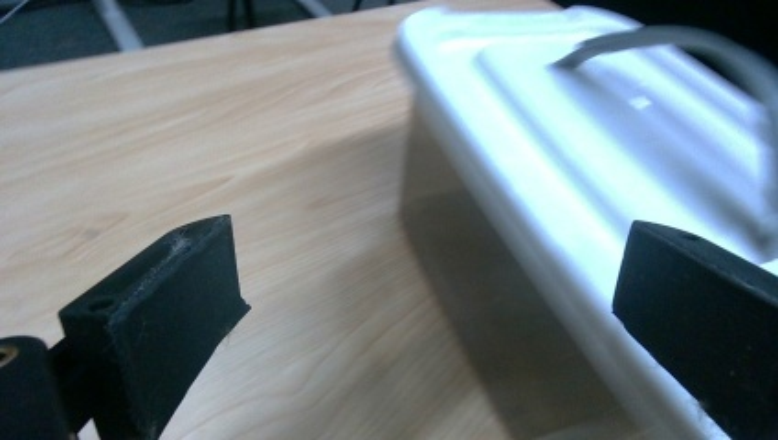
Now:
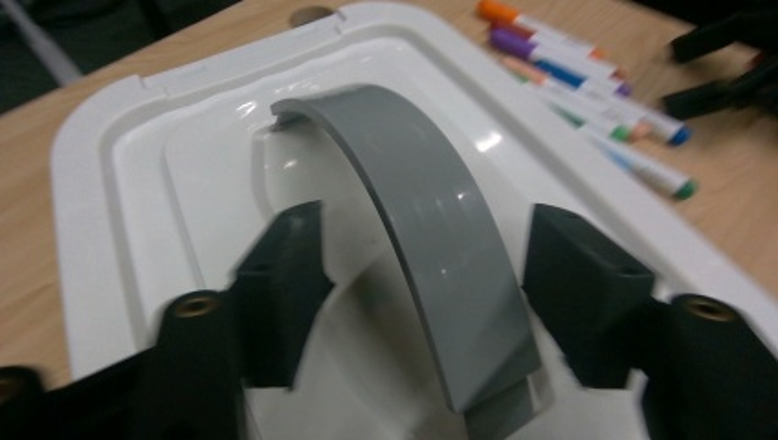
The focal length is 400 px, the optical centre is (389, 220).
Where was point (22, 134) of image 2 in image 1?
[199, 59]
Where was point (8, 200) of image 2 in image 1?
[189, 105]
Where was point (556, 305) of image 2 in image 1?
on the gripper
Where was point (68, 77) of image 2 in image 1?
[130, 45]
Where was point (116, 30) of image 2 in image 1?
[184, 18]
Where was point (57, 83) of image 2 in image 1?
[118, 48]
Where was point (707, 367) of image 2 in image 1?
on the gripper
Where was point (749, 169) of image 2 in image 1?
out of view
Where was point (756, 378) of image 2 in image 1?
on the gripper
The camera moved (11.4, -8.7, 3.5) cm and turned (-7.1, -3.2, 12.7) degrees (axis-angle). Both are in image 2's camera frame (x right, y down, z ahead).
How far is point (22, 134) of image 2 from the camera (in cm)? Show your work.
In image 1: (199, 59)
Lens distortion: small
With the camera's turn undone = (199, 59) rotated by (7.1, 3.2, -12.7) degrees = (180, 50)
Parallax in x = 180 - 22 = 158 px
Pixels from centre = 180 - 389 = -209 px
Depth = (focal length * move right - pixels from centre * move ahead) / parallax = (400 * 11.4 - (-209) * 3.5) / 158 = (4560 - (-731.5)) / 158 = 5291.5 / 158 = 33.5 cm
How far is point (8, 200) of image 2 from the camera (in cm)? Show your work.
In image 1: (189, 105)
Lens distortion: small
With the camera's turn undone = (189, 105) rotated by (7.1, 3.2, -12.7) degrees = (184, 99)
Parallax in x = 184 - 8 = 176 px
Pixels from centre = 184 - 389 = -205 px
Depth = (focal length * move right - pixels from centre * move ahead) / parallax = (400 * 11.4 - (-205) * 3.5) / 176 = (4560 - (-717.5)) / 176 = 5277.5 / 176 = 30.0 cm
